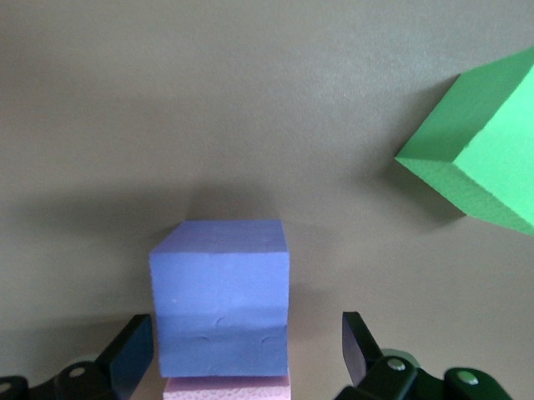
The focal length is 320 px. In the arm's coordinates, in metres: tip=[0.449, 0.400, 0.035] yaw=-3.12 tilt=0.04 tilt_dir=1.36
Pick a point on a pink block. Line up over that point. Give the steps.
Pink block: at (206, 387)
Spot straight below the gripper: (247, 318)
Gap right in the image ≈ -0.017 m
Gap up in the image ≈ -0.021 m
Image right, in the arm's axes = (cos(yaw), sin(yaw)) = (cos(-3.12), sin(-3.12)) = (-1.000, -0.022)
Image up, in the arm's axes = (-sin(yaw), cos(yaw)) = (0.022, -1.000)
Move = gap right × image right + gap up × image up = -0.017 × (-1.000, -0.022) + (-0.021) × (0.022, -1.000) = (0.017, 0.021) m
Goal = tip + move = (0.449, 0.400) + (0.017, 0.021) = (0.466, 0.421) m
Distance to move = √(0.017² + 0.021²) = 0.027 m
Lined up before the move (within 0.02 m)? 0.027 ≥ 0.02, so no
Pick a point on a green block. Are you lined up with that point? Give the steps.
Green block: at (471, 150)
Spot straight below the gripper: (247, 318)
Gap right in the image ≈ 0.096 m
Gap up in the image ≈ 0.084 m
Image right, in the arm's axes = (cos(yaw), sin(yaw)) = (cos(-3.12), sin(-3.12)) = (-1.000, -0.022)
Image up, in the arm's axes = (-sin(yaw), cos(yaw)) = (0.022, -1.000)
Move = gap right × image right + gap up × image up = 0.096 × (-1.000, -0.022) + 0.084 × (0.022, -1.000) = (-0.094, -0.086) m
Goal = tip + move = (0.449, 0.400) + (-0.094, -0.086) = (0.355, 0.314) m
Distance to move = √((-0.094)² + (-0.086)²) = 0.127 m
Lined up (within 0.02 m)? 0.127 ≥ 0.02, so no
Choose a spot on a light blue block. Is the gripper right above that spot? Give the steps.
Light blue block: at (219, 271)
Spot straight below the gripper: (247, 318)
Gap right in the image ≈ -0.008 m
Gap up in the image ≈ 0.036 m
Image right, in the arm's axes = (cos(yaw), sin(yaw)) = (cos(-3.12), sin(-3.12)) = (-1.000, -0.022)
Image up, in the arm's axes = (-sin(yaw), cos(yaw)) = (0.022, -1.000)
Move = gap right × image right + gap up × image up = -0.008 × (-1.000, -0.022) + 0.036 × (0.022, -1.000) = (0.009, -0.036) m
Goal = tip + move = (0.449, 0.400) + (0.009, -0.036) = (0.458, 0.364) m
Distance to move = √(0.009² + (-0.036)²) = 0.037 m
Lined up (within 0.02 m)? 0.037 ≥ 0.02, so no
